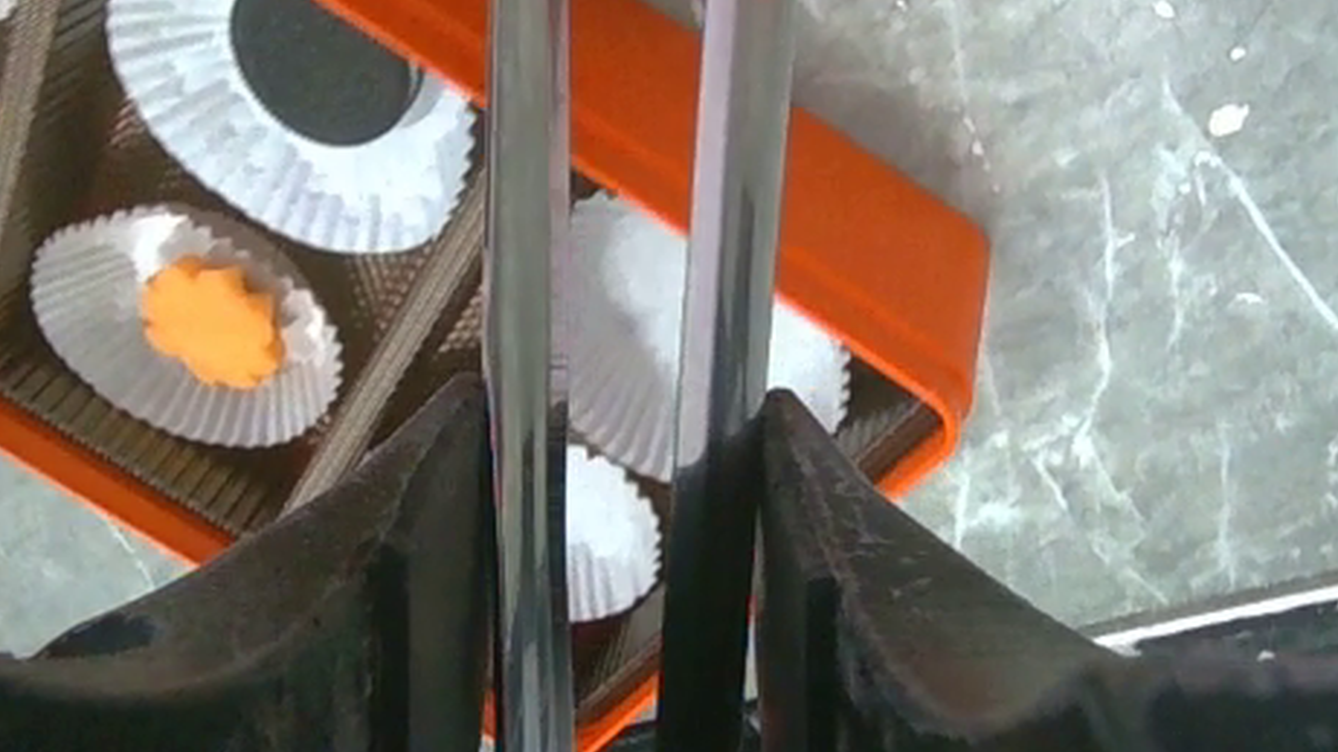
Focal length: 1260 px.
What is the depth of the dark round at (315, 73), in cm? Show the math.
Actual span: about 4.5 cm
Opposite edges: (230, 19), (394, 123)
Apparent span = sqrt((394 - 230)^2 + (123 - 19)^2) = 194 px
Depth = focal length * actual span / apparent span = 1260 * 4.5 / 194 = 29.2 cm
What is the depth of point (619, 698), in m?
0.356
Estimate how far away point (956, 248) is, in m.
0.281
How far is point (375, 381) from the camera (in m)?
0.312
